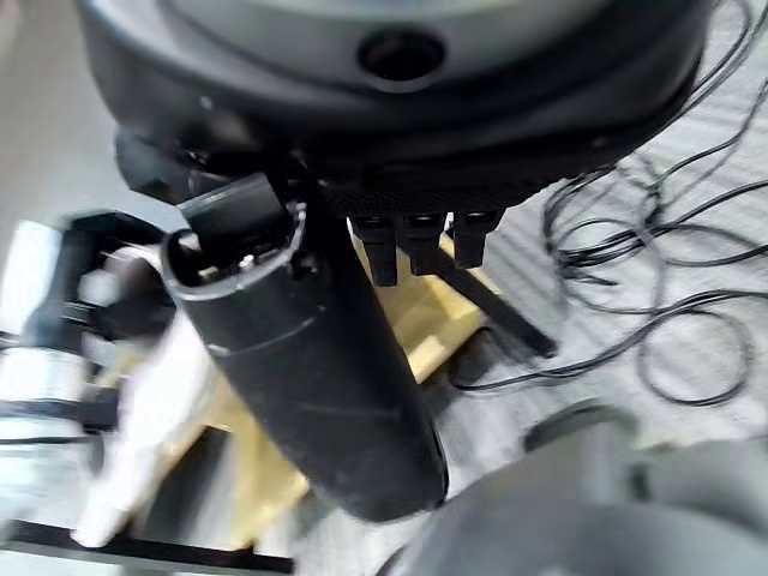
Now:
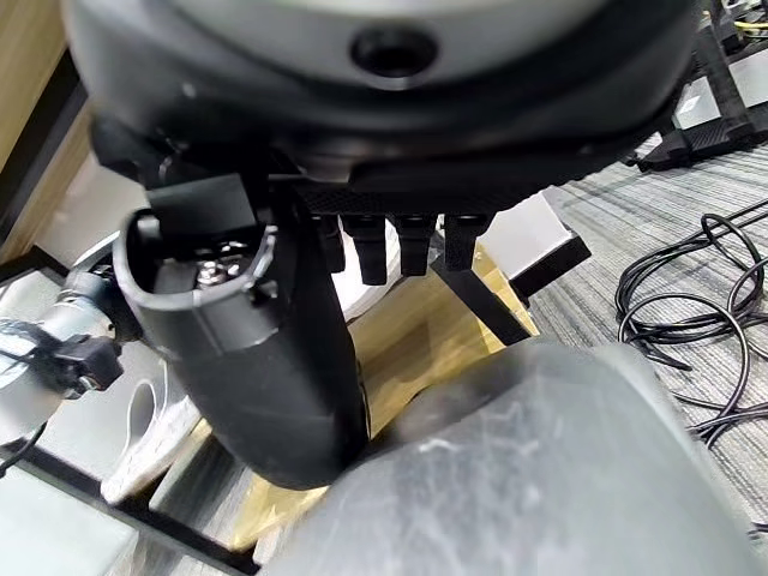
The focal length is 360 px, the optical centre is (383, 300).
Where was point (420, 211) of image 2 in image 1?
on the gripper
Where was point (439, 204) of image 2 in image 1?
on the gripper
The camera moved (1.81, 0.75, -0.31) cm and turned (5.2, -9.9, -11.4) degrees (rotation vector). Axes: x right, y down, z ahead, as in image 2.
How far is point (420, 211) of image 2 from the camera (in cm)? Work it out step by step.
Match in image 1: it moves with the camera, so can't triangulate
Depth ≈ 7.3 cm
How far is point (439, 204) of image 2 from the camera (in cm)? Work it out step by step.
Match in image 1: it moves with the camera, so can't triangulate
Depth ≈ 6.9 cm
